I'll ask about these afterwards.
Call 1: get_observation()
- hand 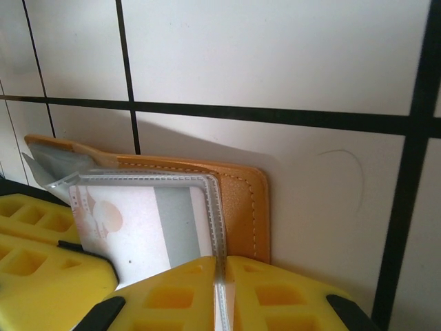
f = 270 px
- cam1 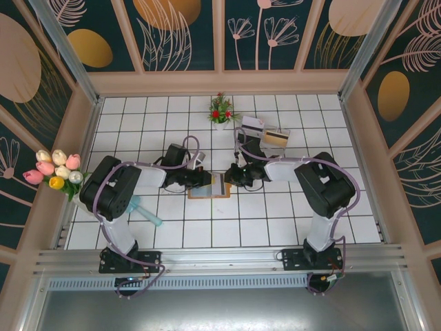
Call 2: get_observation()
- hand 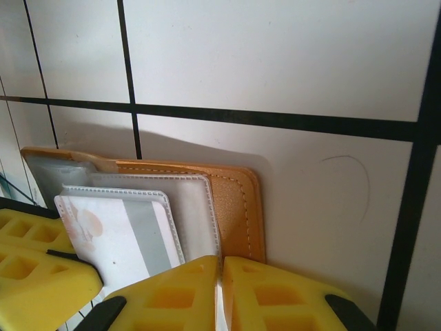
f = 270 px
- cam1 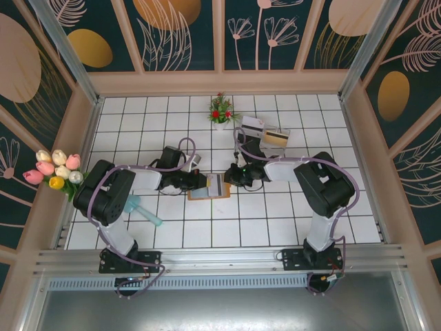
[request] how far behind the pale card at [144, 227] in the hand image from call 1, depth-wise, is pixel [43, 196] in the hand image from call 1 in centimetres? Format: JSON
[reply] {"answer_cm": 3.0}
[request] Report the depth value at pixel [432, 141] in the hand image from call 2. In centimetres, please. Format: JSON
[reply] {"answer_cm": 4.7}
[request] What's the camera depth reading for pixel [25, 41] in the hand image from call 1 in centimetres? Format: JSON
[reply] {"answer_cm": 16.2}
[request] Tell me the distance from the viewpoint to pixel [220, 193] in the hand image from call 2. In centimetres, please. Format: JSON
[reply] {"answer_cm": 8.3}
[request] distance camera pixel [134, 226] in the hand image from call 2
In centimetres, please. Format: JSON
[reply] {"answer_cm": 9.9}
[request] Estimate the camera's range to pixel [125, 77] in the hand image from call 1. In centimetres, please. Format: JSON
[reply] {"answer_cm": 10.6}
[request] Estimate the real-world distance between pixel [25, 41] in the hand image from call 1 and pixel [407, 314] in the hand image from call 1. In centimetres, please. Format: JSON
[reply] {"answer_cm": 21.8}
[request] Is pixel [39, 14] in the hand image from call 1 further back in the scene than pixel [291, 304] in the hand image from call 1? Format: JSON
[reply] {"answer": true}
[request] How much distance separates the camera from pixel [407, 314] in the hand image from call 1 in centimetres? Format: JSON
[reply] {"answer_cm": 6.1}
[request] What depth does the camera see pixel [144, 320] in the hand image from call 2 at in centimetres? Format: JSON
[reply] {"answer_cm": 5.8}
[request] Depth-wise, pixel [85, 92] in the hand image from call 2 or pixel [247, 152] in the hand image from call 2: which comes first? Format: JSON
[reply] {"answer": "pixel [247, 152] in the hand image from call 2"}
